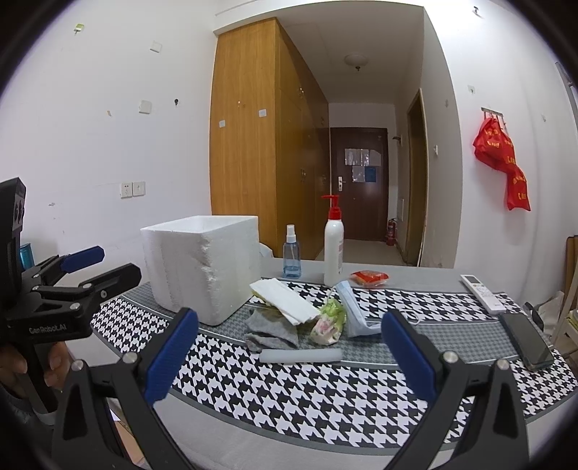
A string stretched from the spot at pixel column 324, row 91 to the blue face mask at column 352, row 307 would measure 3753 mm.
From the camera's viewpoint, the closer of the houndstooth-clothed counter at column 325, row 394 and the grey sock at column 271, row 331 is the houndstooth-clothed counter.
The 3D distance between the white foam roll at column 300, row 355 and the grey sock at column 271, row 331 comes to 58 mm.
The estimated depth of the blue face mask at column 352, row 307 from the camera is 299 mm.
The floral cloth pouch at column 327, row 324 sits 302 mm from the camera.
